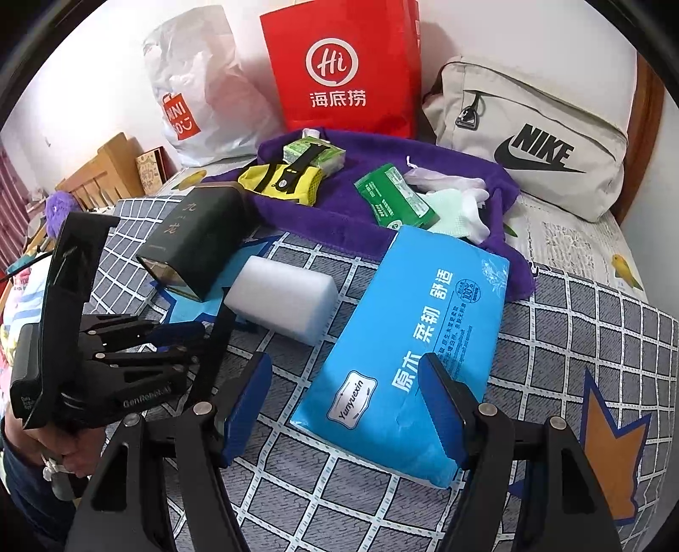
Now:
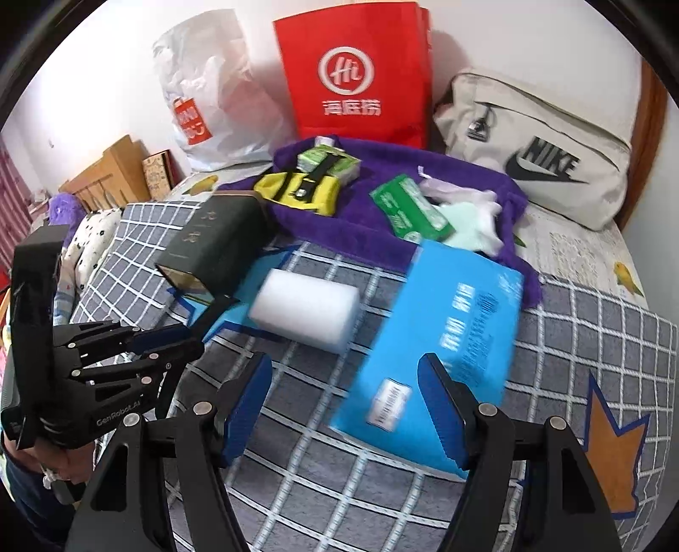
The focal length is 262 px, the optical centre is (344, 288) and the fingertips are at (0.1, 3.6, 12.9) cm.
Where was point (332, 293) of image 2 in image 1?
[305, 282]
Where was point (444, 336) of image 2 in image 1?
[419, 327]
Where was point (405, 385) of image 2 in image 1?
[371, 378]
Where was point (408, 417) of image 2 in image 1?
[371, 413]
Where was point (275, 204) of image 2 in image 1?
[256, 194]
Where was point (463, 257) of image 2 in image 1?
[444, 242]
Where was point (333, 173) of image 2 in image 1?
[317, 163]
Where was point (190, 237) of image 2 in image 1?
[169, 229]
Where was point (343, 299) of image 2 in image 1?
[316, 288]
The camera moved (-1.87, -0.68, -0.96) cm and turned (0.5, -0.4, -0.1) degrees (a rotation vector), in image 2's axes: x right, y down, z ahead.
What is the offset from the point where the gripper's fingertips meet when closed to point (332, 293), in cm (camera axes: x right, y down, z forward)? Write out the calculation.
Match in image 1: (305, 282)
Lens distortion: small
Corrected for the turn = (305, 282) rotated by (-0.5, 0.4, 0.1) degrees = (307, 284)
Parallax in x = 307 - 332 = -25 px
Pixels from centre = 307 - 344 = -37 px
Depth = (focal length × move right - pixels from centre × move ahead) / parallax = (262 × (-1.87) - (-37) × (-0.96)) / (-25) = (-489.94 - 35.52) / (-25) = -525.46 / (-25) = 21.0 cm
Right of the camera = (x - centre x) × depth / focal length = (332 - 344) × 21.0 / 262 = -1.0 cm
Down from the camera = (y - centre y) × depth / focal length = (293 - 288) × 21.0 / 262 = 0.4 cm
Offset = (right, down, depth) - fingertips = (-1.0, 0.4, 21.0) - (0.1, 3.6, 12.9) = (-1.1, -3.2, 8.1) cm
Would closing now pinch that exact spot? no
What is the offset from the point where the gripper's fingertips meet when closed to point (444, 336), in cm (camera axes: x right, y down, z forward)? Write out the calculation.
Match in image 1: (419, 327)
Lens distortion: too large to triangulate
Estimated depth ≈ 14.5 cm
Right of the camera ≈ 5.9 cm
Down from the camera ≈ 2.8 cm
Offset = (right, down, depth) - fingertips = (5.9, 2.8, 14.5) - (0.1, 3.6, 12.9) = (5.8, -0.8, 1.6) cm
Would closing now pinch that exact spot? no
